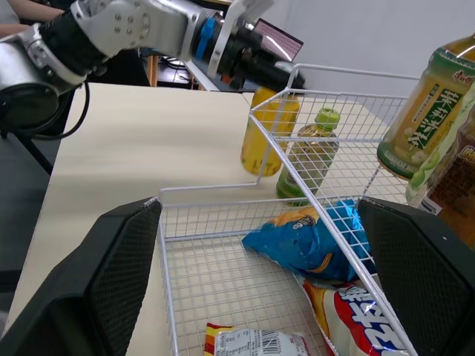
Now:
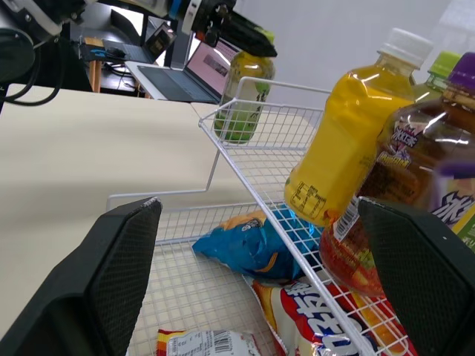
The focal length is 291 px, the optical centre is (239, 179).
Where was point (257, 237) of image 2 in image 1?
[310, 236]
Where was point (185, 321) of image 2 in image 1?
[234, 316]
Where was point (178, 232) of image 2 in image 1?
[228, 225]
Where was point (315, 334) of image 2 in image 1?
[373, 346]
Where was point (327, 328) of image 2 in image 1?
[388, 342]
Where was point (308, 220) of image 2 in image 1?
hidden
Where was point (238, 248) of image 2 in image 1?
[289, 247]
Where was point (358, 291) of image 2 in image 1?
hidden
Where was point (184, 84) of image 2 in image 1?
hidden
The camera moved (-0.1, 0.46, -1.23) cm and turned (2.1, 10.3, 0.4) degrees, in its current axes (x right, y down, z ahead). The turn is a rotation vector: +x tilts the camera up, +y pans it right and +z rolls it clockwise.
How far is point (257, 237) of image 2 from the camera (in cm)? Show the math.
Same point in image 1: (310, 236)
Lens distortion: small
Corrected for the turn = (310, 236) rotated by (-2.1, -10.3, -0.4) degrees = (257, 245)
Parallax in y = 245 - 237 = 8 px, too small to triangulate
Depth by eye: about 26.9 cm
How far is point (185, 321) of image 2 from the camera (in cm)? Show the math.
Same point in image 1: (234, 316)
Lens distortion: small
Corrected for the turn = (234, 316) rotated by (-2.1, -10.3, -0.4) degrees = (181, 332)
Parallax in y = 332 - 321 = 11 px
Pixels from centre = 332 - 179 = 153 px
Depth = (focal length * move down - pixels from centre * move ahead) / parallax = (291 * 0.46 - 153 * (-1.23)) / 11 = (133.86 - (-188.19)) / 11 = 322.05 / 11 = 29.3 cm
